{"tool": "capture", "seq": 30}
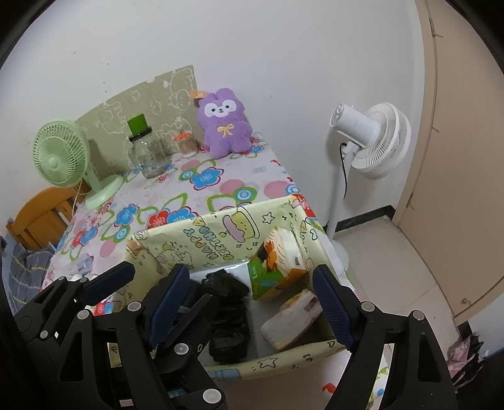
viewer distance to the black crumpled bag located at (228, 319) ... 0.180m
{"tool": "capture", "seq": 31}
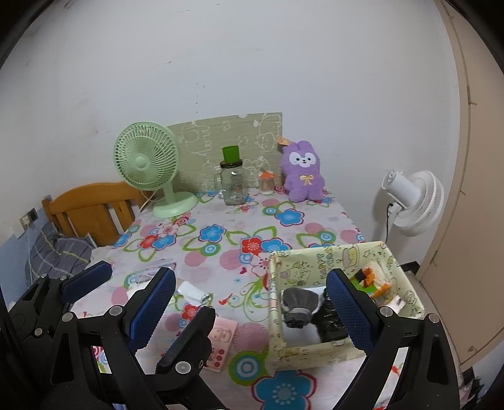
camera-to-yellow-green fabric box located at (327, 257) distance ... 0.277m
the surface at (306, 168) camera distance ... 0.597m
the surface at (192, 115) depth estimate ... 0.614m
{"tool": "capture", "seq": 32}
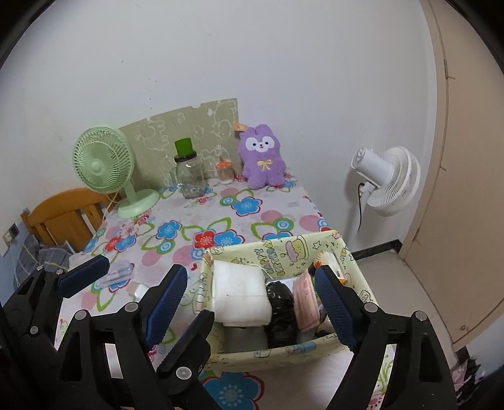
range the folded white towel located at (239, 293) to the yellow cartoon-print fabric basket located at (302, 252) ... 0.110m
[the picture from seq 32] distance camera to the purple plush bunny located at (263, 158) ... 0.574m
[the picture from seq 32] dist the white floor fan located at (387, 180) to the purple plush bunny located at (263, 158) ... 0.465m
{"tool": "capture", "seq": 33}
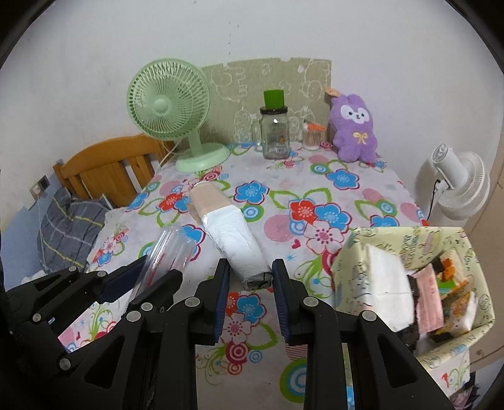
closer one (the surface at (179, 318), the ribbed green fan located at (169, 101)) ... the surface at (179, 318)
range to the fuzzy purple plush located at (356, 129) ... 0.429m
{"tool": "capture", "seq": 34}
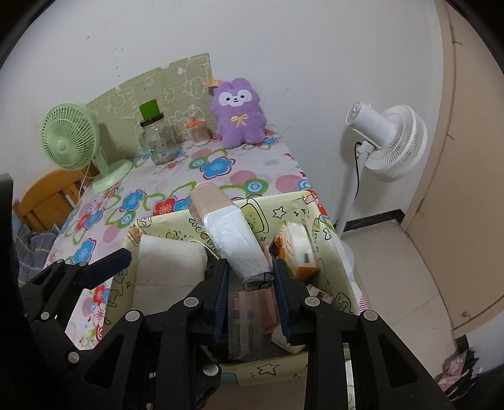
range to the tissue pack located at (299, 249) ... 0.164m
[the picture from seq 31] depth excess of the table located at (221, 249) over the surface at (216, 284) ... 0.092m
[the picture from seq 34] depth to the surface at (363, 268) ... 0.933m
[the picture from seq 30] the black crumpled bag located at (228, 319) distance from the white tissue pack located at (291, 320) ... 0.083m
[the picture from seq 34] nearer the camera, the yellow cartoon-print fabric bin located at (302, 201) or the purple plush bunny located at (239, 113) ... the yellow cartoon-print fabric bin
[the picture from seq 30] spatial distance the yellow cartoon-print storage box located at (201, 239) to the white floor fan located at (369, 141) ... 0.595m
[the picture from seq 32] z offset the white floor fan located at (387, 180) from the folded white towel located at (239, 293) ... 0.347m
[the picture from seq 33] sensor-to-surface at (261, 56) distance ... 0.429m
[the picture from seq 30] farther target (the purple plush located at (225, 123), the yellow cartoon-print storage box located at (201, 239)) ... the purple plush
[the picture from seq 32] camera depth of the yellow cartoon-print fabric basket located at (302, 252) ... 0.274m
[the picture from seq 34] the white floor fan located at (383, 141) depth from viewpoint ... 0.471m
